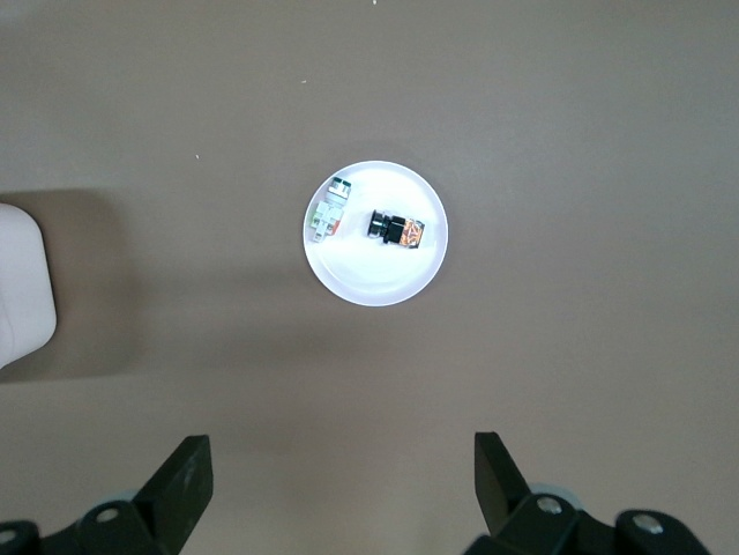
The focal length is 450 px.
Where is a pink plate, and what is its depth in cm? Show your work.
Location: (374, 289)
Edges: (375, 161), (375, 306)
Apparent size = 306 - 161 = 145 px
Physical size ≈ 18.8 cm
Distance from the camera = focal length * physical size / apparent size = 450 * 18.8 / 145 = 58.3 cm
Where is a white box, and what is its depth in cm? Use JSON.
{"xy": [21, 278], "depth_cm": 53.5}
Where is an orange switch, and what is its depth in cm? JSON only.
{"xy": [394, 229], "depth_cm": 56.0}
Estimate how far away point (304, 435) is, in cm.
63.3
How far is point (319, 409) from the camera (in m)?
0.63
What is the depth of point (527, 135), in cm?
56.8
